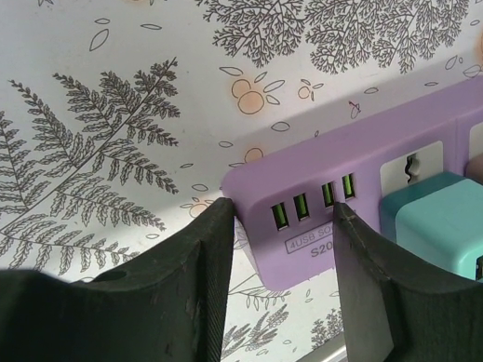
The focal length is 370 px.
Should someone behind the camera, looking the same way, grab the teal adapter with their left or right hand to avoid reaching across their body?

right

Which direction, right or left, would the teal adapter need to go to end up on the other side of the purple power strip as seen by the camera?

left

